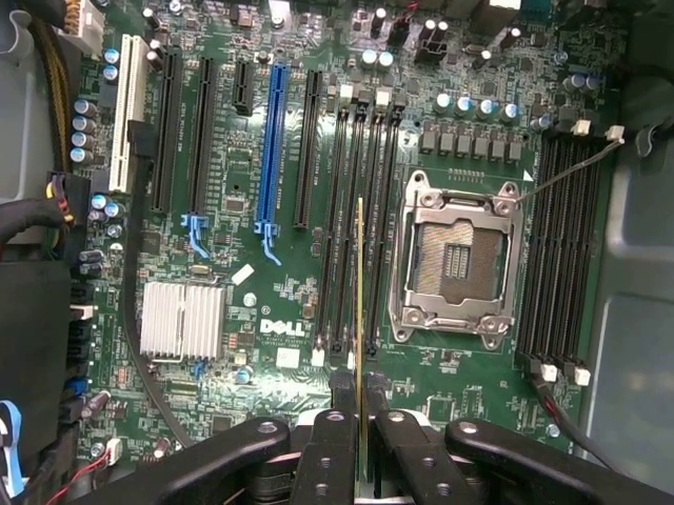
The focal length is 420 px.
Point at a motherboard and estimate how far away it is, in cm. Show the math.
Pixel: (298, 116)
Opposite edges: (90, 230), (602, 230)
Size in the image = 602 − 90 = 512 px
Physical size ≈ 31.1 cm
Distance from the camera = focal length × physical size / size in the image = 420 × 31.1 / 512 = 25.5 cm
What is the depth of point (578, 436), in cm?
21.4
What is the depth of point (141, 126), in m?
0.221
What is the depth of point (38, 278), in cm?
19.4
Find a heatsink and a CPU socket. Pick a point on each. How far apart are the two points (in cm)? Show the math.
Heatsink: at (181, 315), depth ≈ 24.0 cm
CPU socket: at (457, 237), depth ≈ 24.9 cm
Gap in the image plane ≈ 16.9 cm
Depth gap = 24.9 − 24.0 = 0.9 cm
Straight-line distance = √(gap in the image plane² + depth gap²) = √(16.9² + 0.9²) = 16.9 cm
